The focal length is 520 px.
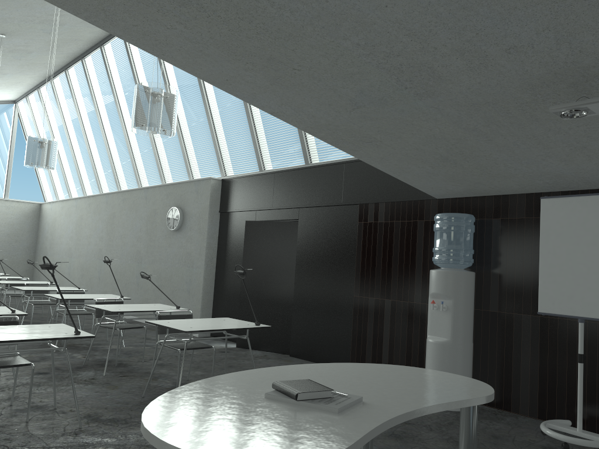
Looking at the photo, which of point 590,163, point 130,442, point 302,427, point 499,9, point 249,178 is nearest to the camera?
point 302,427

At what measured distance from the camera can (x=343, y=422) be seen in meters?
1.67

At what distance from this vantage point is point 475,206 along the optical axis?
5114mm

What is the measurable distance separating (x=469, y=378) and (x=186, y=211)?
6905mm

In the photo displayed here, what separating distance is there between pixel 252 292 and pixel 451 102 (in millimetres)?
4692

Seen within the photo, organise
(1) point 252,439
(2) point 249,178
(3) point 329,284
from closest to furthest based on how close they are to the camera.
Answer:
(1) point 252,439 < (3) point 329,284 < (2) point 249,178

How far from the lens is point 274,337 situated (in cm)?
709

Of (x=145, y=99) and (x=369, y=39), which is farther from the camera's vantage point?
(x=145, y=99)

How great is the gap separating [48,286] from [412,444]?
6.75m

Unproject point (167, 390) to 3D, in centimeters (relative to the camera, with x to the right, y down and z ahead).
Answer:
(-123, 154, 483)

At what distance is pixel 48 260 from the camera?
3477 millimetres

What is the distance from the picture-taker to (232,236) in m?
8.07

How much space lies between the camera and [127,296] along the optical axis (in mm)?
10029

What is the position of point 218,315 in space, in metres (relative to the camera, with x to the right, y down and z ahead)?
(-1.27, 1.44, 8.14)

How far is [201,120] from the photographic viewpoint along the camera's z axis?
27.7 ft

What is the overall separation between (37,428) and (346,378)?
2.54 m

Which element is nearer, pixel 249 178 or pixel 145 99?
pixel 145 99

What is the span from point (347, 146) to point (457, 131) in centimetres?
98

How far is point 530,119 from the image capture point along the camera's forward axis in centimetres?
328

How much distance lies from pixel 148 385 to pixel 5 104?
12.8 m

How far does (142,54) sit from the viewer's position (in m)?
9.30

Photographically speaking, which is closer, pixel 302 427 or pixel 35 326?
pixel 302 427

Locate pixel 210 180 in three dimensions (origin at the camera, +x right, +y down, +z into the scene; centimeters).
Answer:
(-143, -70, 833)
